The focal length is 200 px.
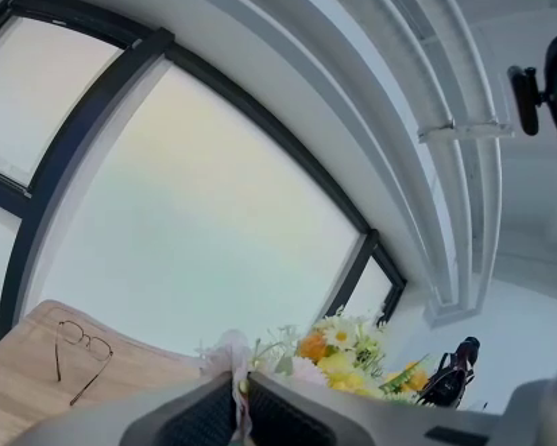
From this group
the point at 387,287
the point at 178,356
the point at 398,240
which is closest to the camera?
the point at 178,356

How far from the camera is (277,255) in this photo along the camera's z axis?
1093mm

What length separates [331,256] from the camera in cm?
134.6

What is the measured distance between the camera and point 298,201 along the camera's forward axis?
1169 millimetres

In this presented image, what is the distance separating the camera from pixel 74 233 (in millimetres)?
553

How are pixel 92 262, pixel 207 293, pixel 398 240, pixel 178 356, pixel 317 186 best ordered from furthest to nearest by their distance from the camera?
pixel 398 240
pixel 317 186
pixel 207 293
pixel 92 262
pixel 178 356

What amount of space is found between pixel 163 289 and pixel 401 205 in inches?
52.73

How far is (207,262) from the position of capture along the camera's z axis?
34.22 inches

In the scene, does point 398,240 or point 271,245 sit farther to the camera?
point 398,240

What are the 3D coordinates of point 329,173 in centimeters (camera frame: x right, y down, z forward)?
(29.5, -28.9, 120.5)

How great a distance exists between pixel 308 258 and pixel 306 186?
41.7 cm

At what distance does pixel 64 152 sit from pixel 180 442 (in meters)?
0.874

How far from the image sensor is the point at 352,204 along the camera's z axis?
1.348 metres

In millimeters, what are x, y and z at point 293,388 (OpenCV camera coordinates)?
(10, 75, 74)

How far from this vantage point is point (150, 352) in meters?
0.397

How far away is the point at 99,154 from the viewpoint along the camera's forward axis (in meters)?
0.616

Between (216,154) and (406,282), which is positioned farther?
(406,282)

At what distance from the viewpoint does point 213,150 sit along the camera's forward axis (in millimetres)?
887

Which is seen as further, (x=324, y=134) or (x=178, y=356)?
(x=324, y=134)

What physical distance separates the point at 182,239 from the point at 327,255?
90.0 cm

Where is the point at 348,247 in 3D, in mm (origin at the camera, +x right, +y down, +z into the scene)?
(501, 160, 1448)

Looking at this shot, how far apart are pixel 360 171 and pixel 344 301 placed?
2.837 feet

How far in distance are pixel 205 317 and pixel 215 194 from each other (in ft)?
1.936
